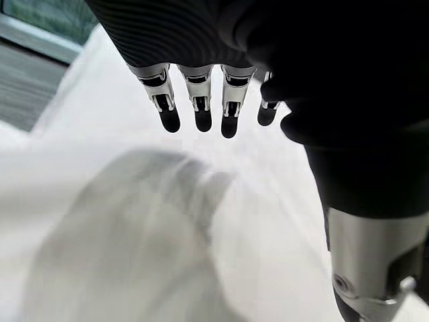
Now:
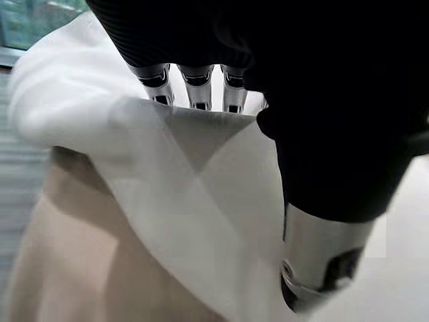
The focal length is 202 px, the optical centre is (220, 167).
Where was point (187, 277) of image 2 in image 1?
out of view
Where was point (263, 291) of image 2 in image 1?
out of view
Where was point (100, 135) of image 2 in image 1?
out of view
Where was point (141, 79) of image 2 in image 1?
on the gripper
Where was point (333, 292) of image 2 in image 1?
on the gripper
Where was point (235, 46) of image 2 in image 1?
on the gripper
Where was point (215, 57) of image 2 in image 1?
on the gripper
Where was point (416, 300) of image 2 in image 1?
out of view
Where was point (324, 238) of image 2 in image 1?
on the gripper
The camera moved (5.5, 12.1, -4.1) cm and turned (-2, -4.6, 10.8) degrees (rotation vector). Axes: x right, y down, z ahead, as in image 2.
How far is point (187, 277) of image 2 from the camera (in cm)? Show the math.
Match in image 1: out of view, so can't triangulate
Depth by eye ~ 13.1 cm
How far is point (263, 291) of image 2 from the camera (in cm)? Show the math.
Match in image 1: out of view, so can't triangulate
Depth by eye ~ 12.3 cm
